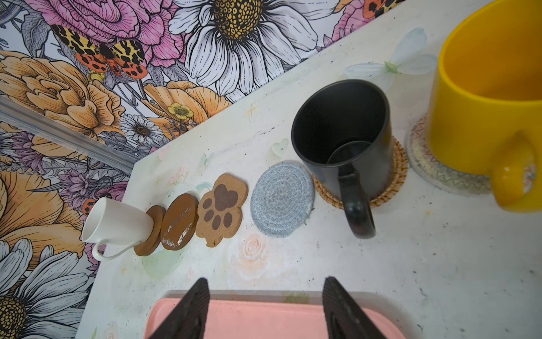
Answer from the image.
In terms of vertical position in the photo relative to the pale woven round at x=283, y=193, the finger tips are further down.
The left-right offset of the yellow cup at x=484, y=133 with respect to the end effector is 14 cm to the right.
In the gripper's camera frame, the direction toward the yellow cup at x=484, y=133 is up.
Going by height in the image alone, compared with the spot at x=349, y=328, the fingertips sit higher.
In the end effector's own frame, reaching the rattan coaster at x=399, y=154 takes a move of 15 cm to the right, 1 cm up and 14 cm forward.
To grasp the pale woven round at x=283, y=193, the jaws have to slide right.
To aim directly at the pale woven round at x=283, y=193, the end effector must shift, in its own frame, down.
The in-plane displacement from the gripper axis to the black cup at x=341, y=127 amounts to 9 cm to the right and 4 cm up.
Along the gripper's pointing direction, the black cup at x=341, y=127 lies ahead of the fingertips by 15 cm.
